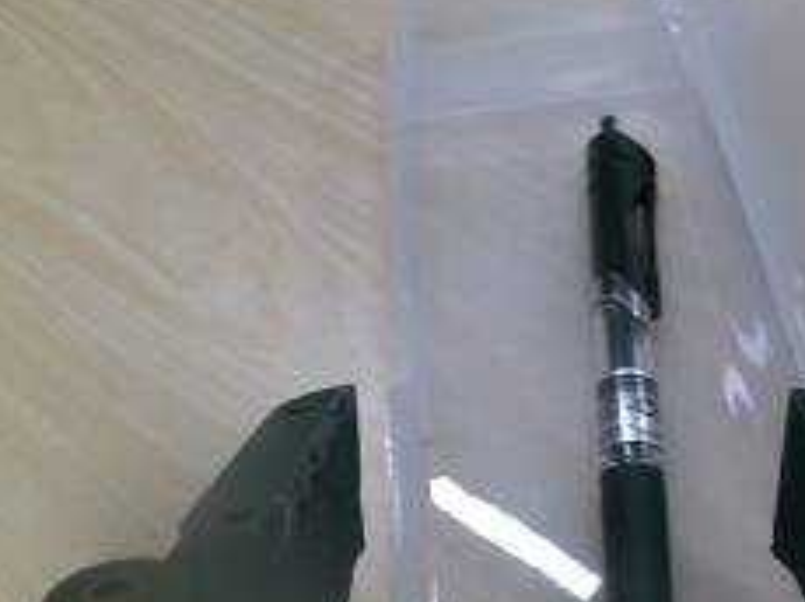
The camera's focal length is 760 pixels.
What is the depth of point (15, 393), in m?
0.170
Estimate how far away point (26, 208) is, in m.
0.202
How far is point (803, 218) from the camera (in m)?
0.175
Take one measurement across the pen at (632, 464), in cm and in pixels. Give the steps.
Actual size ≈ 1.1 cm
Edges: (598, 467), (661, 463)
Apparent size = √((661 − 598)² + (467 − 463)²) = 63 px
